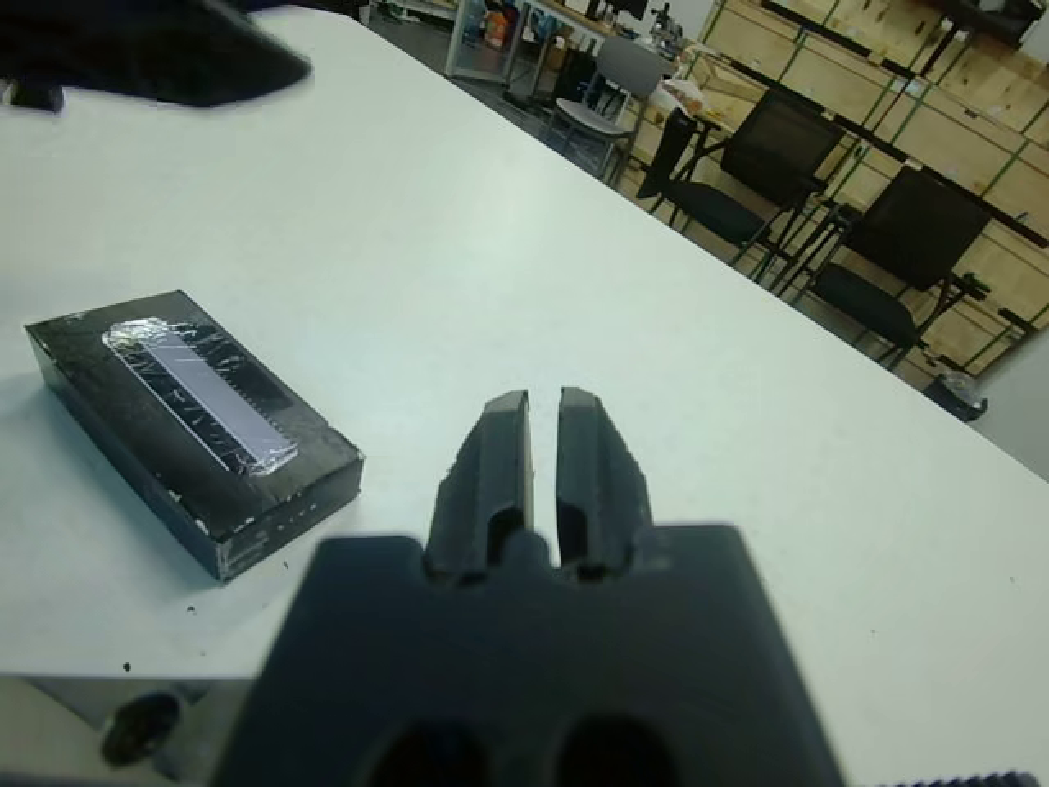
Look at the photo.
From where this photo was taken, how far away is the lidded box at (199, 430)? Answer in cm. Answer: I'd estimate 16.7 centimetres.
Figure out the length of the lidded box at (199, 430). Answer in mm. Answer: Somewhere around 119 millimetres.
